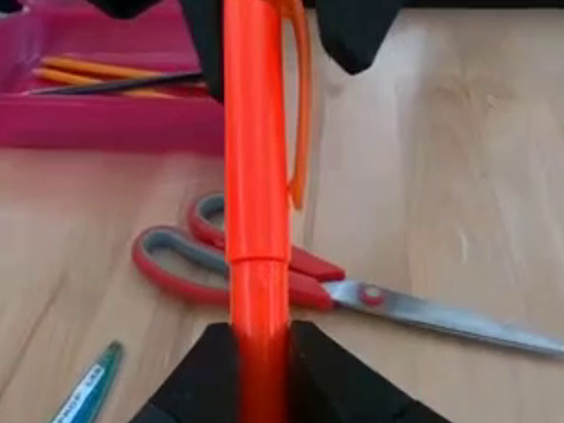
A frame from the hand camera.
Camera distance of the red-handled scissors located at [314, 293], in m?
Looks like 0.272 metres.
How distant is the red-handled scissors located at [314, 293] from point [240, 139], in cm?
17.2 centimetres
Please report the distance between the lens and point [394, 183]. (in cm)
Depth: 35.2 centimetres.
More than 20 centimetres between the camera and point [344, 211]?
Yes
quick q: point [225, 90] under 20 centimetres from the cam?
Yes
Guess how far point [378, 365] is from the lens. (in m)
About 0.253 metres.
